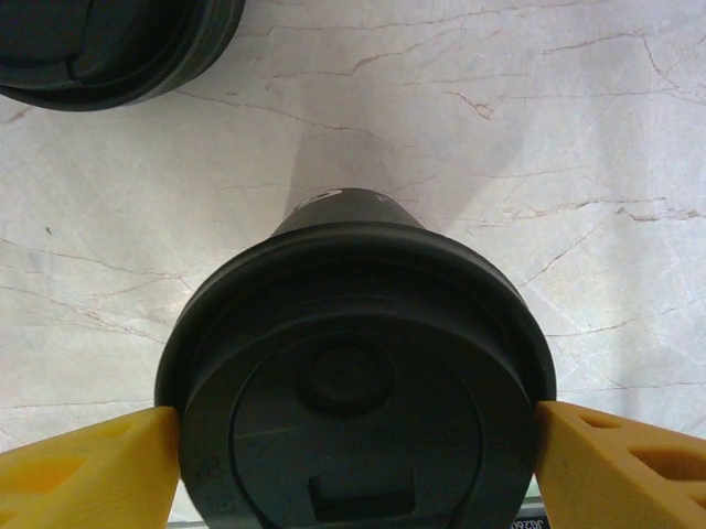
Tell me the distance from the viewpoint to point (x=308, y=490). Use cm. -> 8.5 centimeters.
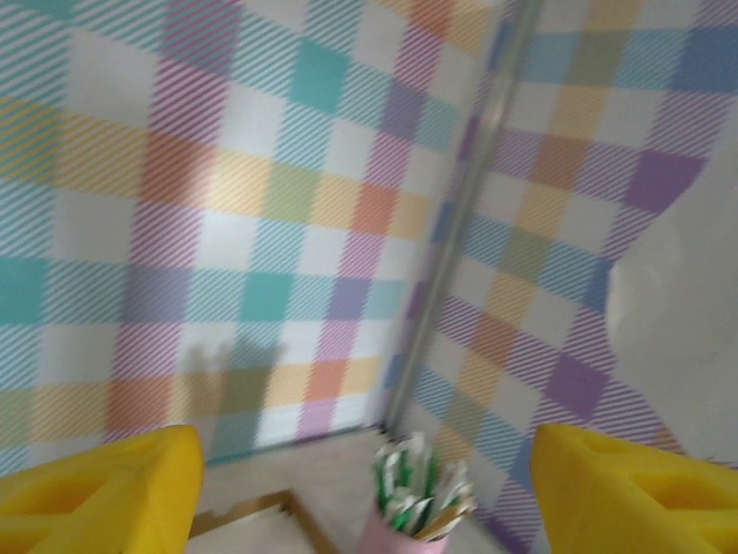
Tell me the distance from the viewpoint to point (x=119, y=501). Use cm. -> 6.4 centimeters.
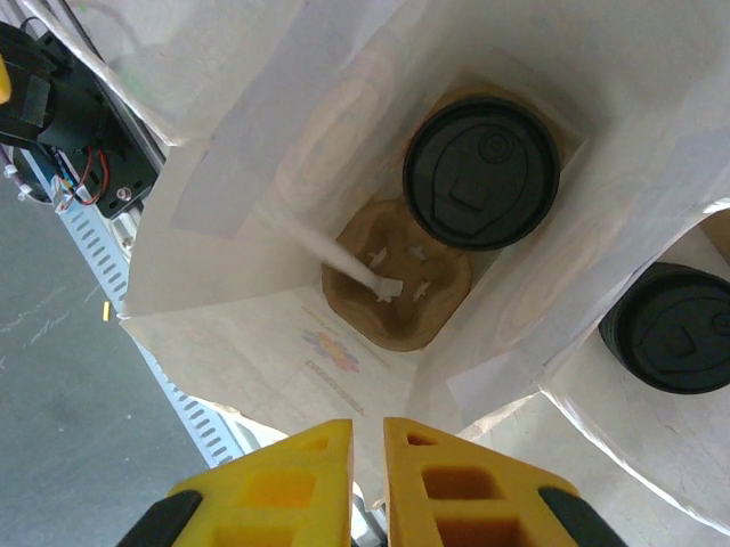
Tell me the distance from the viewpoint to point (x=251, y=391). Use cm. -> 17.7 centimeters.
